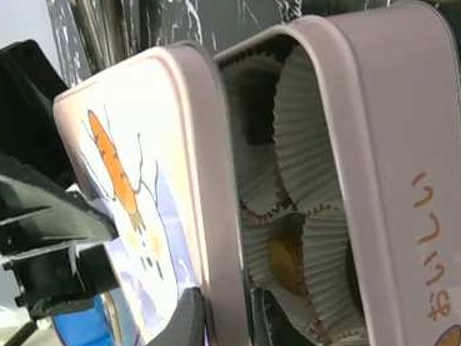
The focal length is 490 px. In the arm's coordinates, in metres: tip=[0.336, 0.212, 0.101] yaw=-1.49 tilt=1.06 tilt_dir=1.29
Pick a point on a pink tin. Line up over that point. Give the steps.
Pink tin: at (421, 180)
Going straight down, the gripper lands at: (438, 218)
Error right in the image ≈ 0.009 m, ignoring height (the point only appears left of the landing spot because of the viewpoint)
Error up in the image ≈ 0.027 m
Image right, in the arm's axes = (cos(yaw), sin(yaw)) = (cos(-1.49), sin(-1.49)) = (0.081, -0.997)
Image up, in the arm's axes = (-sin(yaw), cos(yaw)) = (0.997, 0.081)
Move = error right × image right + error up × image up = 0.009 × (0.081, -0.997) + 0.027 × (0.997, 0.081) = (0.028, -0.007) m
Target = tip + move = (0.336, 0.212) + (0.028, -0.007) = (0.364, 0.205) m
Length of the move = √(0.028² + (-0.007)²) = 0.029 m
Lined up before moving (within 0.02 m)? 0.029 ≥ 0.02, so no
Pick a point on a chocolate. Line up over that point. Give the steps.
Chocolate: at (281, 264)
Going straight down, the gripper lands at: (438, 218)
Error right in the image ≈ -0.064 m
Error up in the image ≈ -0.049 m
Image right, in the arm's axes = (cos(yaw), sin(yaw)) = (cos(-1.49), sin(-1.49)) = (0.081, -0.997)
Image up, in the arm's axes = (-sin(yaw), cos(yaw)) = (0.997, 0.081)
Move = error right × image right + error up × image up = -0.064 × (0.081, -0.997) + (-0.049) × (0.997, 0.081) = (-0.054, 0.060) m
Target = tip + move = (0.336, 0.212) + (-0.054, 0.060) = (0.282, 0.272) m
Length of the move = √((-0.054)² + 0.060²) = 0.081 m
Lined up before moving (within 0.02 m)? 0.081 ≥ 0.02, so no
